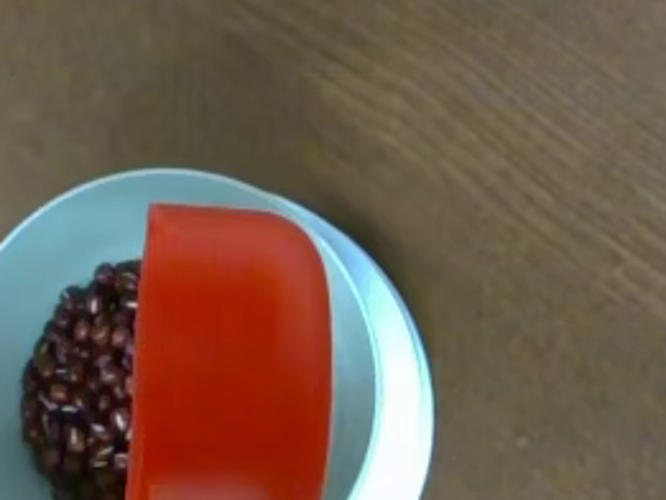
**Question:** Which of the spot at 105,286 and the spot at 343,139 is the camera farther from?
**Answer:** The spot at 343,139

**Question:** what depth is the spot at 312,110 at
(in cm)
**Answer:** 32.9 centimeters

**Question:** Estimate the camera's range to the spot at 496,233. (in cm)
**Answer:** 31.4 centimeters

